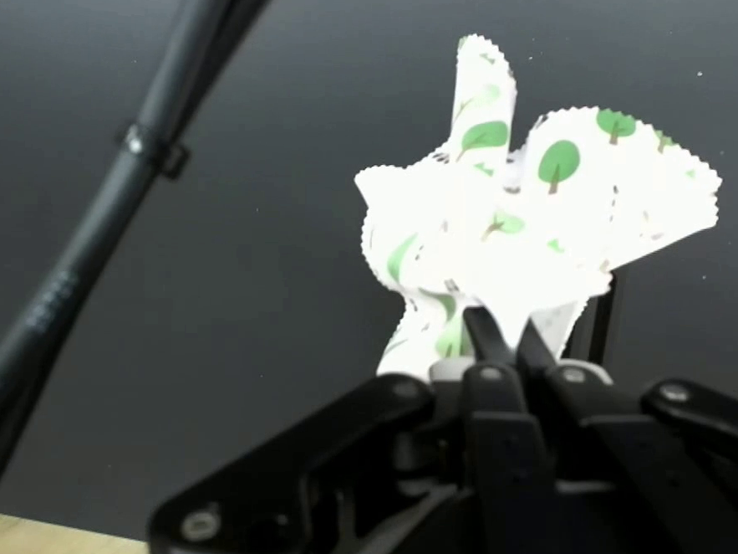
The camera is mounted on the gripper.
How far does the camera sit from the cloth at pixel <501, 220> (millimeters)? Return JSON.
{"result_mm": 169}
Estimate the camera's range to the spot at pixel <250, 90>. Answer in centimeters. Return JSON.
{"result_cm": 49}
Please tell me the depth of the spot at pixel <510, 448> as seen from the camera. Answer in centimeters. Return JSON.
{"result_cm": 10}
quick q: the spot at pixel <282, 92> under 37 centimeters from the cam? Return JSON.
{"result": false}
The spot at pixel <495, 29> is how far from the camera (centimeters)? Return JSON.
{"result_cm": 46}
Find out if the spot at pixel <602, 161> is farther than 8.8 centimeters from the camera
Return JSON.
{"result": true}
